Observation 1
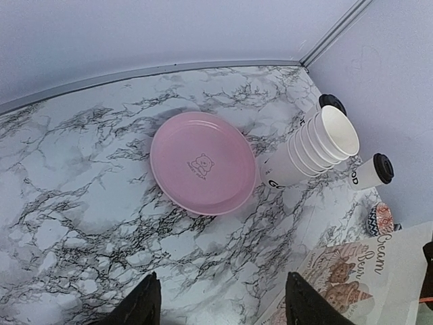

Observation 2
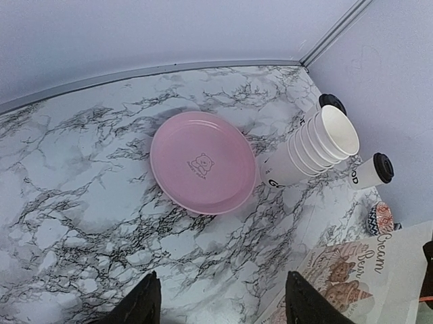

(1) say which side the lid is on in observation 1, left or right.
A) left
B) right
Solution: B)
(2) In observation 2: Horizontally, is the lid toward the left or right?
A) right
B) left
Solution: A)
